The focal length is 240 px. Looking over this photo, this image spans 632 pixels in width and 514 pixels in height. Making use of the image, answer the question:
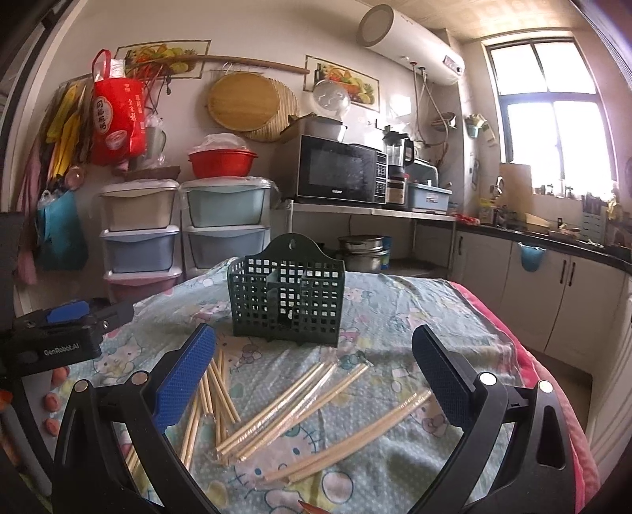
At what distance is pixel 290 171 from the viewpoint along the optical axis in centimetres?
95.5

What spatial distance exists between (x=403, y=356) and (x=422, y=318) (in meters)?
0.167

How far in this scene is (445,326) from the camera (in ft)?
1.332

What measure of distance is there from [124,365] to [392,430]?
0.345 metres

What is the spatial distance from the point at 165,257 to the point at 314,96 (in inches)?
46.29

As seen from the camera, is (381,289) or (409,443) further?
(381,289)

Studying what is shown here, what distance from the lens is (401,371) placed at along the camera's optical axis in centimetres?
28.8

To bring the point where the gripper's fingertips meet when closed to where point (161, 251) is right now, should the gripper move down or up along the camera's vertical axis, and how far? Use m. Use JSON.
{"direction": "up", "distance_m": 0.068}

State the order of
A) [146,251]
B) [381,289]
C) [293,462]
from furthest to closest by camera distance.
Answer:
[146,251] > [381,289] > [293,462]

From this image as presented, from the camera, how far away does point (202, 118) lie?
0.968m

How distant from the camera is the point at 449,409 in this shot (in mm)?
64

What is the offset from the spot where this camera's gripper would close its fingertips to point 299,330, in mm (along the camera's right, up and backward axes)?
(-23, -71, -230)

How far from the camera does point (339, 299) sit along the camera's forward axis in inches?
13.44

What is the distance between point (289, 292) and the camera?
0.348 metres

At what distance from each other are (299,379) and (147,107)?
1329 mm

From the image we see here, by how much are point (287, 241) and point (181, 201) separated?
60.7 cm

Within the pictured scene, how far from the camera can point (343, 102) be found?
1202 millimetres

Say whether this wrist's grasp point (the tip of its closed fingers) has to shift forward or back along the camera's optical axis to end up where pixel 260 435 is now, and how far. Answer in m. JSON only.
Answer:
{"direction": "forward", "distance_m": 0.048}

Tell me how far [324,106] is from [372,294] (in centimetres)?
119.4

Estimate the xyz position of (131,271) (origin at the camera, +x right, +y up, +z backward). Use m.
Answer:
(-0.697, -0.043, -0.738)

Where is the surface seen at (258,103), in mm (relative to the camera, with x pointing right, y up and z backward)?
(-285, 804, -1041)

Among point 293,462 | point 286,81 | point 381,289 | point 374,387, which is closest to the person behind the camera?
point 293,462

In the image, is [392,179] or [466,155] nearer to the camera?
[392,179]

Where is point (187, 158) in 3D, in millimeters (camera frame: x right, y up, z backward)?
(-613, 491, -990)

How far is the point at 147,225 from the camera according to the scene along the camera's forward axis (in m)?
0.737

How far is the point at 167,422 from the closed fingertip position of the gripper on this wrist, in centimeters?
9.0

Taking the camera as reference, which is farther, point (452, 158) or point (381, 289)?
point (452, 158)
